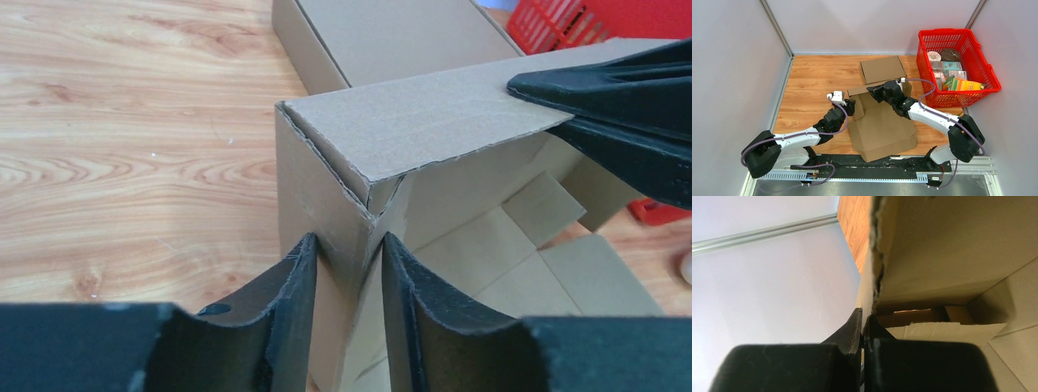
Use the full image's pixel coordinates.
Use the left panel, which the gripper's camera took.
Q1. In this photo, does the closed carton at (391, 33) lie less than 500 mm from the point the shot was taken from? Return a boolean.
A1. true

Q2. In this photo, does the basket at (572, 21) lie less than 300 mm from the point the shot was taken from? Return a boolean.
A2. false

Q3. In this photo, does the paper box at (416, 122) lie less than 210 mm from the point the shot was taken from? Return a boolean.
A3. true

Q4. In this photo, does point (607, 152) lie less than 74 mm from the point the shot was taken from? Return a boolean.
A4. false

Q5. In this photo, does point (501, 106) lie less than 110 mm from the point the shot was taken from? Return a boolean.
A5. false

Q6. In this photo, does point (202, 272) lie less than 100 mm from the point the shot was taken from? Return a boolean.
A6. false

